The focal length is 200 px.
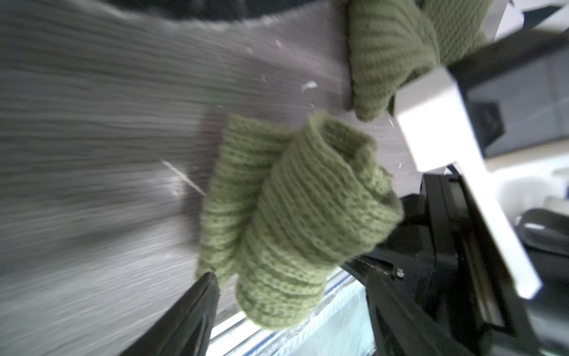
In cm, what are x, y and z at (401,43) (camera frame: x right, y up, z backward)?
(8.8, 9.3, -15.5)

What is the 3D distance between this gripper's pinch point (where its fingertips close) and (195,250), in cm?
7.2

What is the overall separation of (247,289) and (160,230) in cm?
5.9

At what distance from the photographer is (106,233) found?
3.83 inches

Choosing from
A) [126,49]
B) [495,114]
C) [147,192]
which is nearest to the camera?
[495,114]

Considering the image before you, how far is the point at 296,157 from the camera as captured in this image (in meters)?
0.09

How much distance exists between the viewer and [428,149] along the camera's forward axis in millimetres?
73

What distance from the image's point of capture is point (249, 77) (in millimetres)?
118

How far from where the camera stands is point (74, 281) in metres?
0.10

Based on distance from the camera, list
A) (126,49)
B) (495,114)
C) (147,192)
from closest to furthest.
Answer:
(495,114), (126,49), (147,192)

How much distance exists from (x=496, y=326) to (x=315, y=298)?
0.243ft

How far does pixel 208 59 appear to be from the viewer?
0.10 m

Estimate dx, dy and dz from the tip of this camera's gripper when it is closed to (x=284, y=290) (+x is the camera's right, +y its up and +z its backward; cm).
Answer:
(-0.2, -0.6, -0.5)

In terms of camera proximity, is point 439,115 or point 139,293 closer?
point 439,115

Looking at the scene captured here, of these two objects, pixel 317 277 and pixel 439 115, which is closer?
pixel 439 115

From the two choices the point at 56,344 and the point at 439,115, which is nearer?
the point at 439,115

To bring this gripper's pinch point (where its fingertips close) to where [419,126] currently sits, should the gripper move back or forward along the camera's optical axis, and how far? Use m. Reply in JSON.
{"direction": "back", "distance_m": 0.025}

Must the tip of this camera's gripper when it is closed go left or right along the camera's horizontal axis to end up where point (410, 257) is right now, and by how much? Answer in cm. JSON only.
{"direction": "right", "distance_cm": 6.2}

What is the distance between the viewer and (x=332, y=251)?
0.09m

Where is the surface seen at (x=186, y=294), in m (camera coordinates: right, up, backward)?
(-0.039, -0.044, -0.076)

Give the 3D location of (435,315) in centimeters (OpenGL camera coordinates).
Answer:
(8.0, -7.3, -10.9)

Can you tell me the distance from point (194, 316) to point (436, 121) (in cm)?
10.9

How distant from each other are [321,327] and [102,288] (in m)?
0.30

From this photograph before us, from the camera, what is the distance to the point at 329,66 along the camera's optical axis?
0.515ft

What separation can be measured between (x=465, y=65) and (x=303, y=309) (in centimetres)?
11.9

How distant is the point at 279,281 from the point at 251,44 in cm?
12.0

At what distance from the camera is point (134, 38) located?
8.2 centimetres
